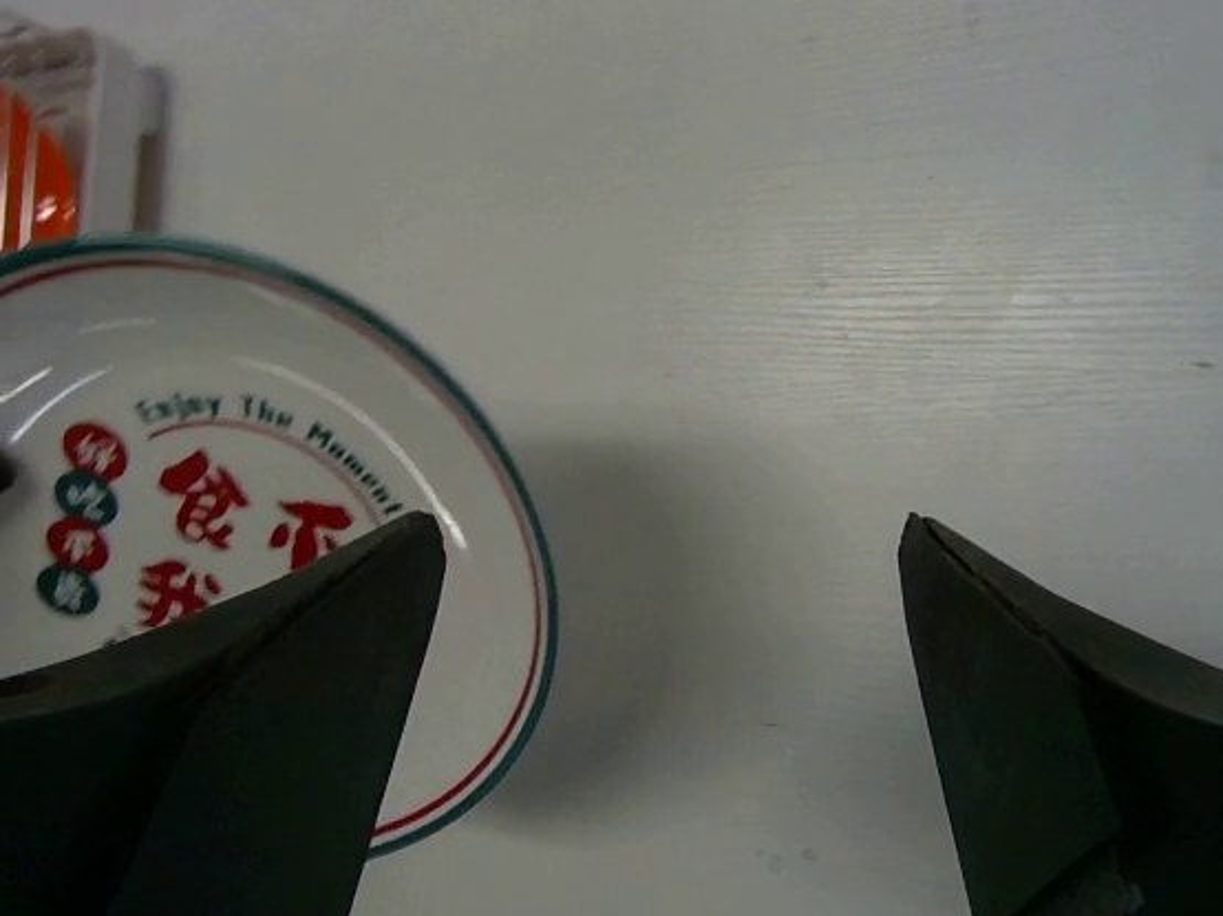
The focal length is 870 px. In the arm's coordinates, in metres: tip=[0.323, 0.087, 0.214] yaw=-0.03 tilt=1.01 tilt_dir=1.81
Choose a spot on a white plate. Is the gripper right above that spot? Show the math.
White plate: pixel (213, 418)
Spot straight below the gripper: (892, 515)
Gap right in the picture: about -0.159 m
Gap up in the picture: about 0.027 m
Picture right, in the arm's axes = (cos(yaw), sin(yaw)) = (cos(-0.03), sin(-0.03)) = (1.000, -0.030)
Picture up, in the arm's axes = (-sin(yaw), cos(yaw)) = (0.030, 1.000)
Move = gap right * picture right + gap up * picture up = -0.159 * (1.000, -0.030) + 0.027 * (0.030, 1.000) = (-0.158, 0.032) m
Goal = tip + move = (0.323, 0.087) + (-0.158, 0.032) = (0.165, 0.119) m
Length of the move = sqrt((-0.158)^2 + 0.032^2) = 0.161 m
Lined up (within 0.02 m)? 0.161 >= 0.02, so no
